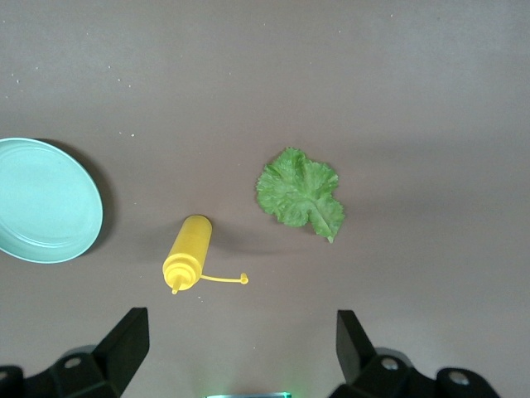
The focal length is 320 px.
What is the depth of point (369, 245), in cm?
54.3
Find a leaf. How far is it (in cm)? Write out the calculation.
Position in the image: (300, 196)
Edges: (262, 172), (343, 213)
Size in pixels = sqrt((343 - 262)^2 + (213 - 172)^2) = 91 px
Real size: about 14.6 cm
Distance from the camera = focal length * real size / size in pixels = 320 * 14.6 / 91 = 51.3 cm
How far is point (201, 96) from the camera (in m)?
0.455
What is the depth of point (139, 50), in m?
0.433
